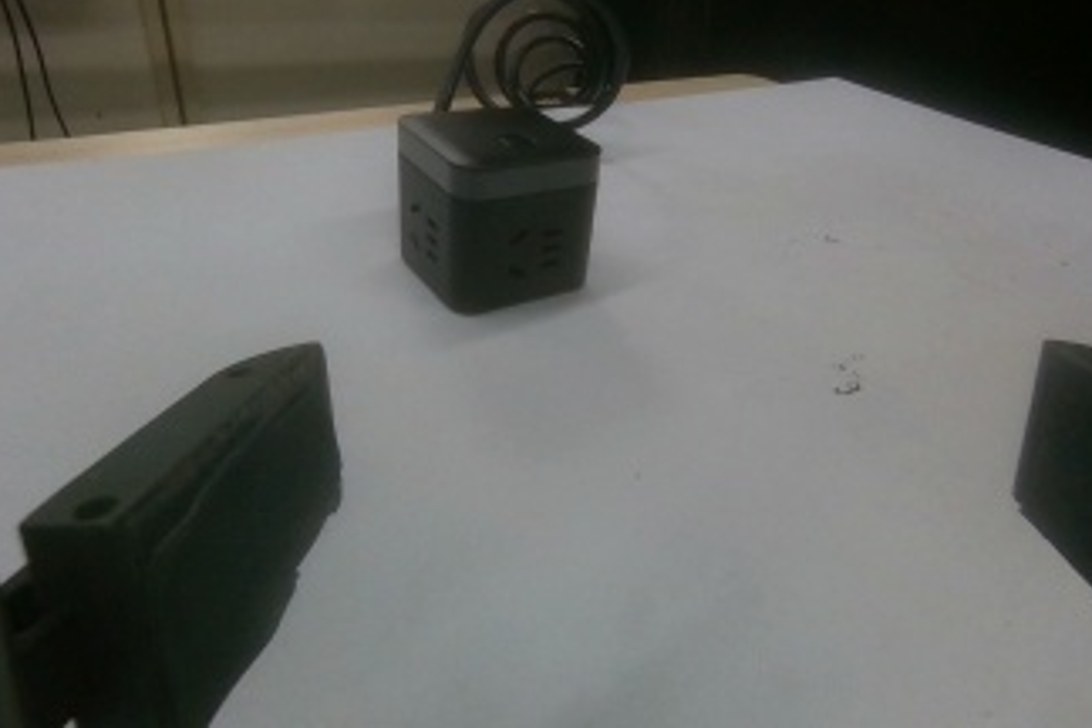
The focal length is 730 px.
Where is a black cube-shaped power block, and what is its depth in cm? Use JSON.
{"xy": [497, 163], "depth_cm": 24.2}
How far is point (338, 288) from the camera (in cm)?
27.2
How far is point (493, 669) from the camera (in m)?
0.153
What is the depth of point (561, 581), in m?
0.174
